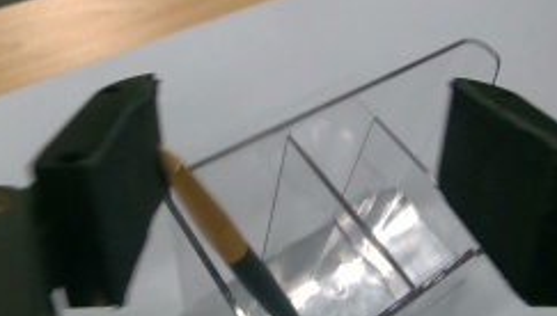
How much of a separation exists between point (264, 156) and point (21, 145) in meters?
0.163

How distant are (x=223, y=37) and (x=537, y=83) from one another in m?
0.206

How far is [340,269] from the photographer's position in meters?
0.232

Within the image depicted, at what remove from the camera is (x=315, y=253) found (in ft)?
0.771

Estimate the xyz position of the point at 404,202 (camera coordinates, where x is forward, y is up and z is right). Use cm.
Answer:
(19.6, -1.8, 4.9)

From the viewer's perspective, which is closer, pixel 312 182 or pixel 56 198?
pixel 56 198

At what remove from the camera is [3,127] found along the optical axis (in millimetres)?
259

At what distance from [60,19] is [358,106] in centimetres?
26.1

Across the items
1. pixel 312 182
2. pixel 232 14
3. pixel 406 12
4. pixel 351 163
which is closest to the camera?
pixel 312 182

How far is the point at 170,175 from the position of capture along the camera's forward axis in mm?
118

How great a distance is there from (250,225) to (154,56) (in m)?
0.159

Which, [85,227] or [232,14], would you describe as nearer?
[85,227]

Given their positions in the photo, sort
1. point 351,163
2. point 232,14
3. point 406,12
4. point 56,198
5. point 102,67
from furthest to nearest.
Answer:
point 406,12 > point 232,14 > point 102,67 > point 351,163 > point 56,198

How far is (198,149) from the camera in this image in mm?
265

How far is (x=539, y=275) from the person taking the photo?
0.275ft

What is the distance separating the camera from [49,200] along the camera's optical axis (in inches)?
3.02

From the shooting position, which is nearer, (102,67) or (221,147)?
(221,147)

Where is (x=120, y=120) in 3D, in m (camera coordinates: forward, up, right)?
(0.089, 0.007, -0.028)

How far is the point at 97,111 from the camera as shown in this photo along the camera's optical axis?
93 millimetres

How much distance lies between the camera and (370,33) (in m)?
0.336

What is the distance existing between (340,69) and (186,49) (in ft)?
0.316

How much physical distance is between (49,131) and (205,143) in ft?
0.269

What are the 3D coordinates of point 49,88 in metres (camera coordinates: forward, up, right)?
(0.278, 0.039, -0.129)
